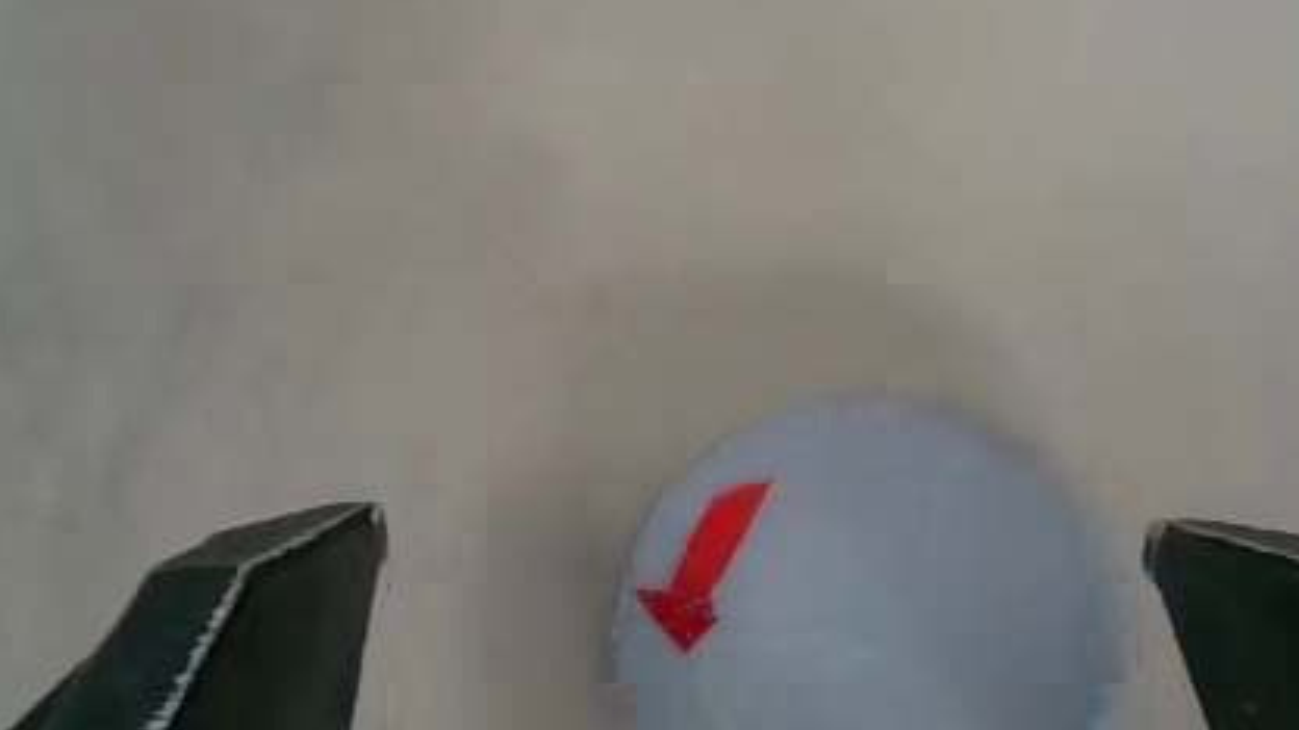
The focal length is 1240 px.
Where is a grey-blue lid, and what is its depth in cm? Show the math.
Location: (879, 653)
Edges: (621, 595), (1105, 716)
Size in pixels = √((1105 - 621)² + (716 - 595)²) = 499 px
Physical size ≈ 4.8 cm
Distance from the camera = focal length × physical size / size in pixels = 1240 × 4.8 / 499 = 11.9 cm
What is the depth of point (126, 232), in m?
0.15
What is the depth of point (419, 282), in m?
0.15
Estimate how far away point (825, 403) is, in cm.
13.0
